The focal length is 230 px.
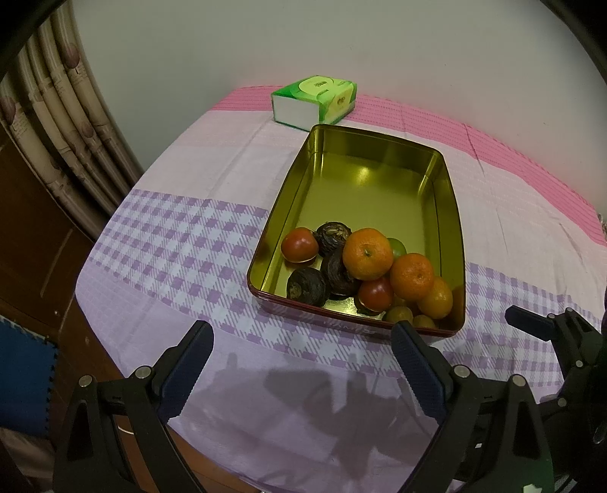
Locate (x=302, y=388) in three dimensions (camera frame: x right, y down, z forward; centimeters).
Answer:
(0.1, 10.9, 17.5)

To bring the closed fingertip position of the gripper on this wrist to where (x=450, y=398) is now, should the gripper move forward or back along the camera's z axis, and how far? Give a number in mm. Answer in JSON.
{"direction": "back", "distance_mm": 73}

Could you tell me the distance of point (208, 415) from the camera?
0.161m

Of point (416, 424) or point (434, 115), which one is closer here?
point (416, 424)

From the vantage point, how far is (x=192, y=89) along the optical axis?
0.504 meters

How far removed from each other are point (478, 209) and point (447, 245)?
12.4 cm

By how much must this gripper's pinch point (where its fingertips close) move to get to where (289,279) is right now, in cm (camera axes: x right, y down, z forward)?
(-1.0, -1.6, 7.0)

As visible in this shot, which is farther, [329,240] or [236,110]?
[236,110]

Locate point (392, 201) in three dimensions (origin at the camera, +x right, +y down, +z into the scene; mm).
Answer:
(111, -69, 265)

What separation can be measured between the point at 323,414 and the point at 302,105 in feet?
1.288

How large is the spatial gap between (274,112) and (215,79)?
0.325 metres

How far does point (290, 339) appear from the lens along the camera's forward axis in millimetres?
196

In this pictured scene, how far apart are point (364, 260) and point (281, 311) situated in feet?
0.265

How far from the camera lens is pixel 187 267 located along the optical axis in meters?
0.232

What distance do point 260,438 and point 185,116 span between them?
83.9 centimetres

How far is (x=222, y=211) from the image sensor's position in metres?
0.265

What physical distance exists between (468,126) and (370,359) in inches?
21.61

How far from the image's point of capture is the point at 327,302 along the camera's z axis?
0.208 meters

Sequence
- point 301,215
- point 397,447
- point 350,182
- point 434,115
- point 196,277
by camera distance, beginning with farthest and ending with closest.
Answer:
point 434,115 → point 350,182 → point 301,215 → point 196,277 → point 397,447

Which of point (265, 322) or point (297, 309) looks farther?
point (265, 322)

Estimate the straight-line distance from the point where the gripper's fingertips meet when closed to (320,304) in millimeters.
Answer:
54

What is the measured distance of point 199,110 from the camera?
1.875ft

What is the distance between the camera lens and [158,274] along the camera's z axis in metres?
0.229

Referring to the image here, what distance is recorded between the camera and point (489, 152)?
0.335 metres

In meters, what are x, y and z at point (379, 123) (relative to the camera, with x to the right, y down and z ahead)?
(0.143, -0.249, 0.366)

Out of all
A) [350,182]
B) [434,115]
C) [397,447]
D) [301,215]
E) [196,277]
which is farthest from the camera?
[434,115]

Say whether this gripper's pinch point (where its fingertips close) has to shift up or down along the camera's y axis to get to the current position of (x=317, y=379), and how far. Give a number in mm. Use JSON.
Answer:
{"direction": "down", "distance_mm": 67}
